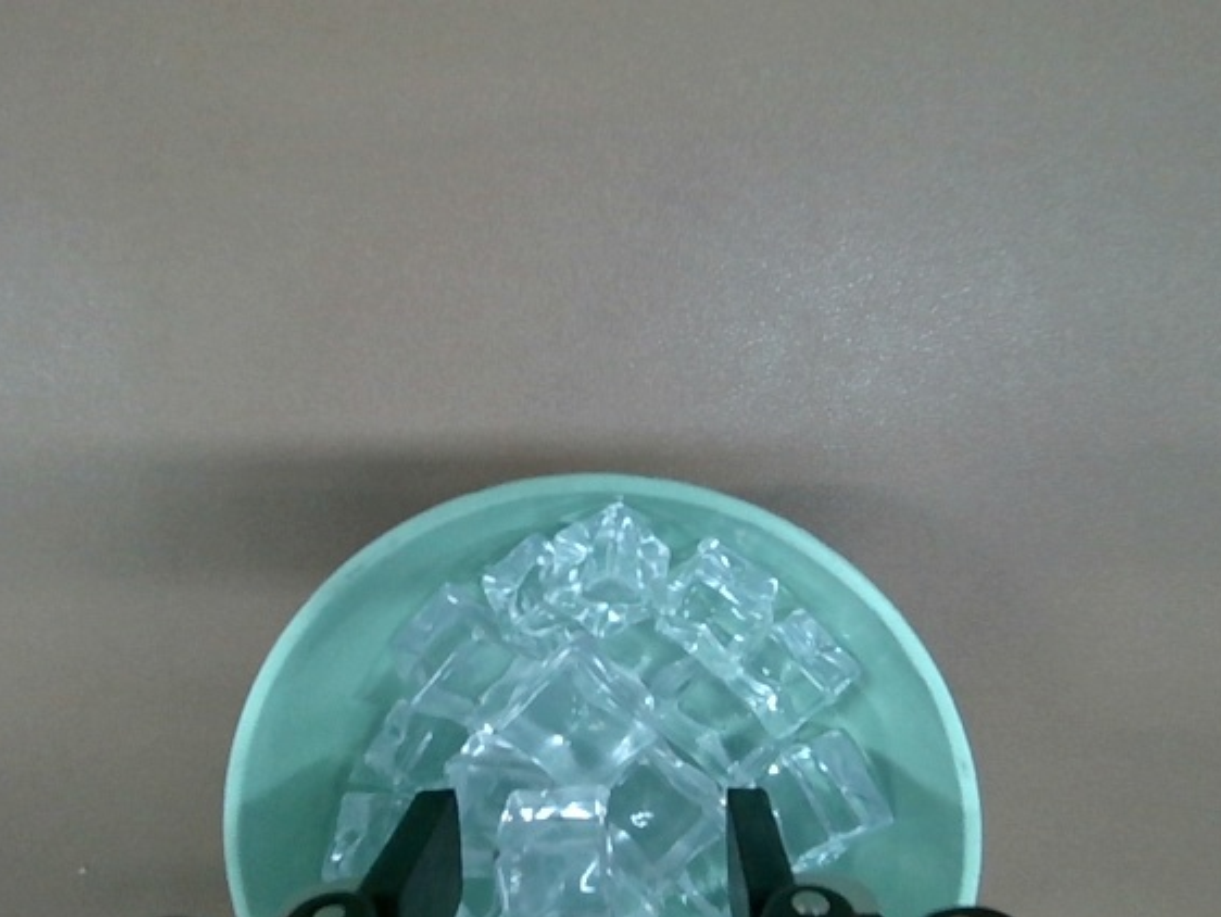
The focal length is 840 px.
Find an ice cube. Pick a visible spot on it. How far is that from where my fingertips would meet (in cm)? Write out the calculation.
Where the fingertips would meet: at (590, 831), depth ≈ 16.4 cm
Ice cube: at (715, 598), depth ≈ 16.7 cm
Ahead = object depth - fingertip depth = 16.7 - 16.4 = 0.3 cm
Right of the fingertips ≈ 2.5 cm
Down from the fingertips ≈ -4.5 cm
Distance = √(ahead² + right² + down²) = √(0.3² + 2.5² + (-4.5)²) = 5.2 cm
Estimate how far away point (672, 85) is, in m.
0.184
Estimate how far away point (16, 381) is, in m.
0.196
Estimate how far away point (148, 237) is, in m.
0.191
